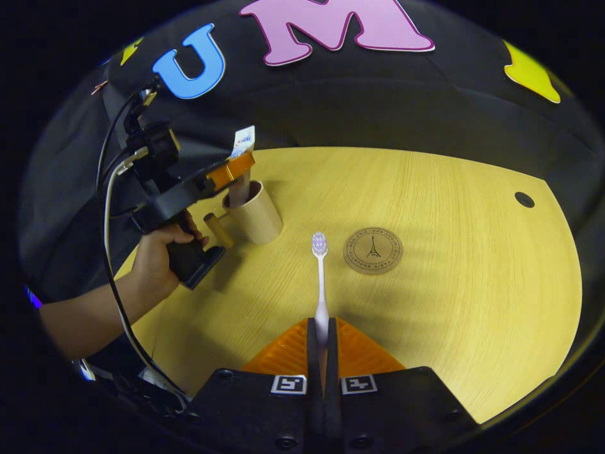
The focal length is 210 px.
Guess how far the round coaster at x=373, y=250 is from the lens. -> 301 millimetres
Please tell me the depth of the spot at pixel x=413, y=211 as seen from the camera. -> 334 millimetres
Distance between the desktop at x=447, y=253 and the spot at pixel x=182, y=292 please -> 494 millimetres
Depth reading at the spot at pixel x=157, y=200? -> 151 millimetres
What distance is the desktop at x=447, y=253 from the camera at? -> 253 millimetres
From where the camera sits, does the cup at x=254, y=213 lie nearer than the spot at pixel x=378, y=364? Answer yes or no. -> no
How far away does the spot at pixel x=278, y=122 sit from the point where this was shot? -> 534 millimetres
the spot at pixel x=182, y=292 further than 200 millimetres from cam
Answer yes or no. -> yes
